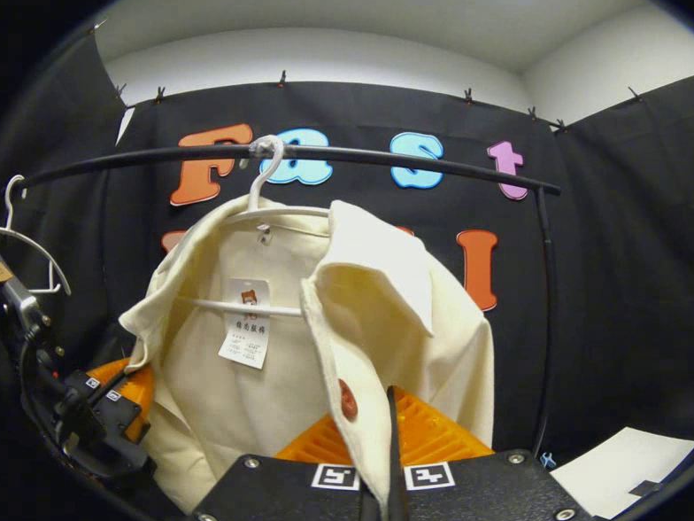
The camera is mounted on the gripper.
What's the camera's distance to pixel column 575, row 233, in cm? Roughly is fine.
roughly 95 centimeters

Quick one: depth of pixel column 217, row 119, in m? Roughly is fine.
roughly 0.88 meters

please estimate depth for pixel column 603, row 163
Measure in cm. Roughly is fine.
roughly 83 centimeters

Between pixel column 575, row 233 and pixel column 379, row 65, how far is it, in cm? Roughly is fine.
roughly 178 centimeters

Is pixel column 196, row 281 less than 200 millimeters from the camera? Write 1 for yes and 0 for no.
0

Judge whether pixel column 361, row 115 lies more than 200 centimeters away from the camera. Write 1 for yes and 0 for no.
0

